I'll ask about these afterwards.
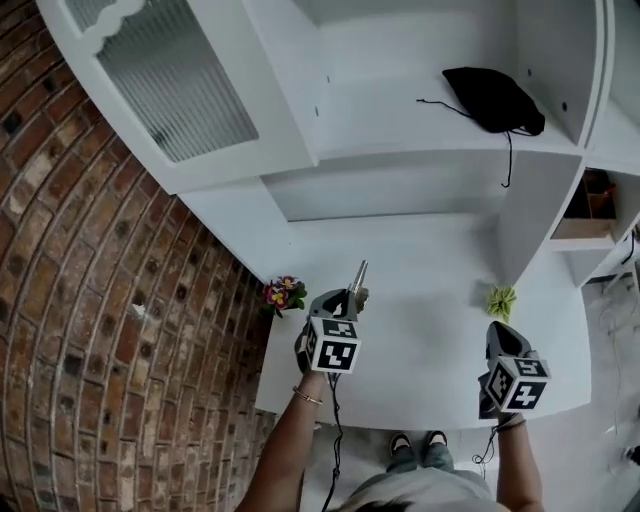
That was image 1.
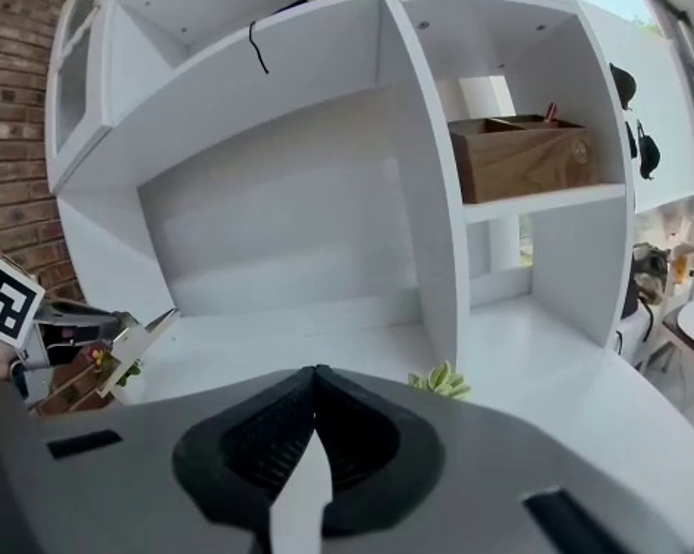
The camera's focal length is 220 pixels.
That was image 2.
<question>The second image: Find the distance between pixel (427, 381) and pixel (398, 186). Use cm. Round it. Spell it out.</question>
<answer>forty-two centimetres</answer>
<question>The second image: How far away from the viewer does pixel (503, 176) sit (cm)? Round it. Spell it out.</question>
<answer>twenty centimetres</answer>
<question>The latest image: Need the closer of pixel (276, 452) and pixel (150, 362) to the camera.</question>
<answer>pixel (276, 452)</answer>
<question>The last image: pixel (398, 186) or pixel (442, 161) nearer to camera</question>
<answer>pixel (442, 161)</answer>
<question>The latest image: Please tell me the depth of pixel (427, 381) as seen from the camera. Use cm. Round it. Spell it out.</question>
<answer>twenty-four centimetres</answer>
